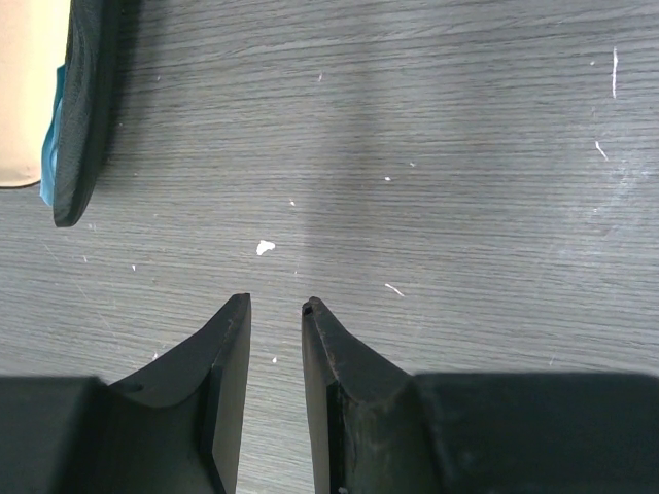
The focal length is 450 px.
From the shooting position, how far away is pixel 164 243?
23.3 cm

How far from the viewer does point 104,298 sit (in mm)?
255

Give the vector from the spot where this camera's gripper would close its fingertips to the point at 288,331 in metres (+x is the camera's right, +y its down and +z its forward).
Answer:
(-0.002, 0.024, 0.081)

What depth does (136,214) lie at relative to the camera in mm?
232

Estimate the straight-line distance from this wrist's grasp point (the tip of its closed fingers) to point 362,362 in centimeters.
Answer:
6.4

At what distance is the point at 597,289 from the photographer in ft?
0.62

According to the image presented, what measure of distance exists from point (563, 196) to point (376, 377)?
0.14m

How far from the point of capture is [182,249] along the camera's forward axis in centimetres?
23.1

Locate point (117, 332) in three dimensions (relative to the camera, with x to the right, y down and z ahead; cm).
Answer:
(-13.0, 5.3, 26.0)

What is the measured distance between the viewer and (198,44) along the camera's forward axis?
197 mm

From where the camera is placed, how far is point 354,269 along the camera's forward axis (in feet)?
0.69

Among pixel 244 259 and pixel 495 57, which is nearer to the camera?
pixel 495 57

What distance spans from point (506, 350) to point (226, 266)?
0.14m

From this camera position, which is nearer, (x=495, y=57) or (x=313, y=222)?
(x=495, y=57)

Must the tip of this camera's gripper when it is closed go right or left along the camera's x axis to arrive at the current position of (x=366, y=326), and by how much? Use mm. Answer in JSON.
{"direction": "right", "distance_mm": 36}

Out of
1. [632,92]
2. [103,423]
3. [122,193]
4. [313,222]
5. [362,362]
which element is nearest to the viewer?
[103,423]

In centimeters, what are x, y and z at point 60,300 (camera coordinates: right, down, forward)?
(-17.0, 3.4, 26.4)

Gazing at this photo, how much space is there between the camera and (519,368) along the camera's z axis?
0.20 metres

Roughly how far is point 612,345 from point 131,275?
0.23 metres

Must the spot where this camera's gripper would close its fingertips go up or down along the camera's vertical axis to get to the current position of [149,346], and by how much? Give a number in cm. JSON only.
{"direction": "down", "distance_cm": 4.0}

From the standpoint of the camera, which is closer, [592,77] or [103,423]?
[103,423]

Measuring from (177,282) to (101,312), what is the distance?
6.3 cm

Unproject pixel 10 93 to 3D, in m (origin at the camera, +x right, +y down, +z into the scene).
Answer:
(-0.161, -0.078, 0.209)

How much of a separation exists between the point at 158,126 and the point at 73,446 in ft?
0.68

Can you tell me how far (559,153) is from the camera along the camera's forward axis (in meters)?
0.18

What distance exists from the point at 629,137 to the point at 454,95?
6.2 centimetres

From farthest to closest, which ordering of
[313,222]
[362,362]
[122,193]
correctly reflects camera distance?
[122,193] > [313,222] > [362,362]
